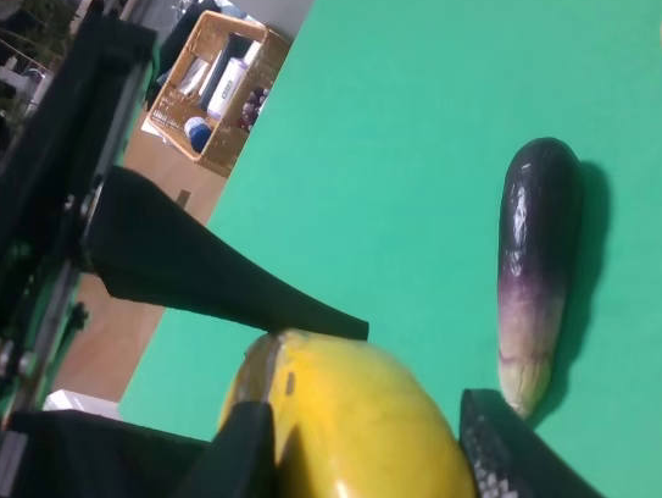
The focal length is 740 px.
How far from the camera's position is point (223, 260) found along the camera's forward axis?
0.591 ft

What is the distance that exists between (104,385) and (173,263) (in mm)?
2269

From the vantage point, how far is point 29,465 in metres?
0.173

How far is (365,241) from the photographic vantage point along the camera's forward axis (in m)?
0.561

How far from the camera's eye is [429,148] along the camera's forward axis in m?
0.547

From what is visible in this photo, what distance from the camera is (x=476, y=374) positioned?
1.429ft

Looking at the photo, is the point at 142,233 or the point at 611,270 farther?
the point at 611,270

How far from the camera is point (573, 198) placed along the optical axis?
0.408 meters

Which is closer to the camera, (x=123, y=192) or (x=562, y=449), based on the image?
(x=123, y=192)

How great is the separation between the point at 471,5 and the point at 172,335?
0.406 metres

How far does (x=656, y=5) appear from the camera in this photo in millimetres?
442

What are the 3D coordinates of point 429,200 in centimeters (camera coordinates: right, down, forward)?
(7.0, -3.4, 52.4)

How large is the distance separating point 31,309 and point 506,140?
0.379 meters

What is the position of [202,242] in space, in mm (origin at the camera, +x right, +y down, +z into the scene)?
(-31, -2, 180)

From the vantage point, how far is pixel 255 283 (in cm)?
18.0

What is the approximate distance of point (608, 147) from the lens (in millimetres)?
427

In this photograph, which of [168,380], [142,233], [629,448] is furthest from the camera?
[168,380]

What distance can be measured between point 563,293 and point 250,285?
262mm

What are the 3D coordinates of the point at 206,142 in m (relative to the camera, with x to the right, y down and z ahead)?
(-0.204, -0.175, 1.224)

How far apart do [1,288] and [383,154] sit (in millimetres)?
446

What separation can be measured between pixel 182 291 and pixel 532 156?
28.5cm

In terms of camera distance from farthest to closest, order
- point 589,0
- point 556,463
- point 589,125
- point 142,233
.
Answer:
1. point 589,0
2. point 589,125
3. point 142,233
4. point 556,463

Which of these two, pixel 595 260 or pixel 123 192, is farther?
pixel 595 260
